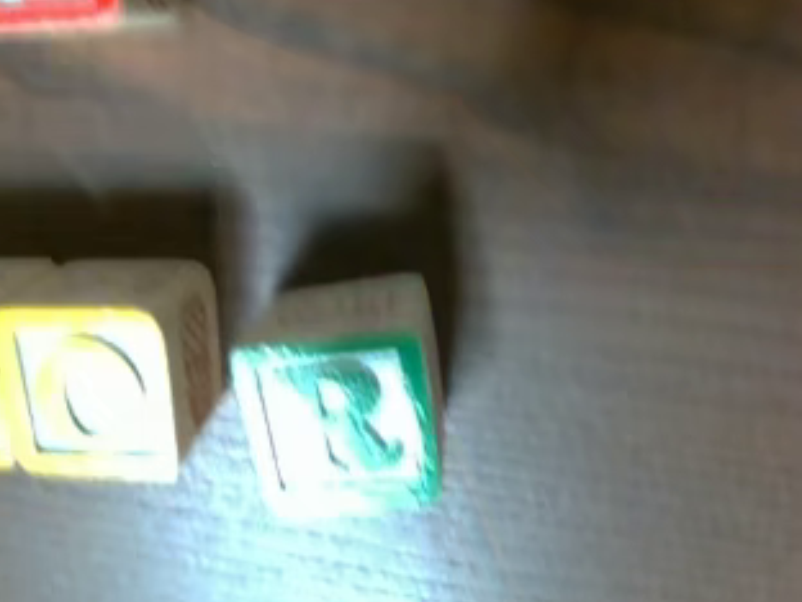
<question>Judging by the image, how wide do you think the block located at (x=335, y=366) is, in cm? Digits only.</question>
<answer>3.0</answer>
<question>What's the depth of the cube located at (x=106, y=348) in this frame, in cm? Digits only.</question>
<answer>13.4</answer>
<question>Estimate depth: the block located at (x=335, y=366). (in cm) Digits only.</question>
<answer>12.4</answer>
